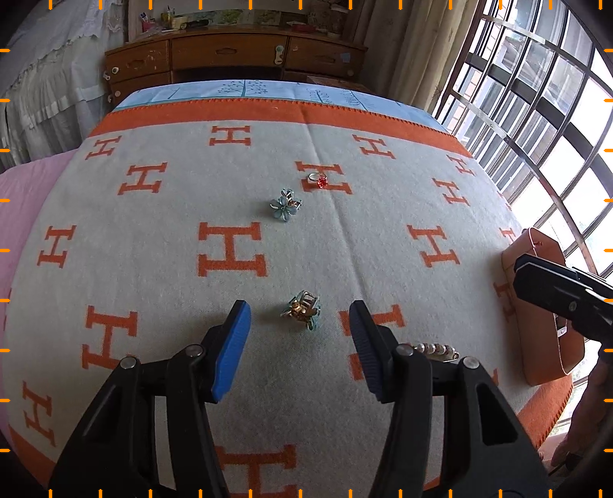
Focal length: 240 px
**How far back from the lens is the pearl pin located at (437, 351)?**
around 0.131 metres

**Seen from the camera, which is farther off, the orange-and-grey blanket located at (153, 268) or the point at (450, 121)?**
the point at (450, 121)

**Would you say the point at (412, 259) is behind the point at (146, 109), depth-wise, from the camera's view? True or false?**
false

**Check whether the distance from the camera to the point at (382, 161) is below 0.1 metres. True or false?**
false

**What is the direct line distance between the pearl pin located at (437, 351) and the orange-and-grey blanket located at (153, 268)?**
around 0.205 metres

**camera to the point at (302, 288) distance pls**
around 0.150 metres

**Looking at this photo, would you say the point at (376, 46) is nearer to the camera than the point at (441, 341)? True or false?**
false

